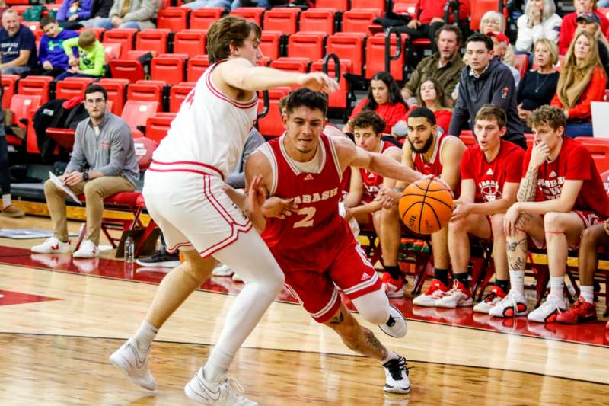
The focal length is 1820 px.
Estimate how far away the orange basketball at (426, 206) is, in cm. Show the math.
Edge pixels: (397, 206), (454, 206)
Real size ~ 26.9 cm
Size in the image = 454 - 397 = 57 px
Distance = focal length * real size / size in the image = 1820 * 26.9 / 57 = 858.9 cm
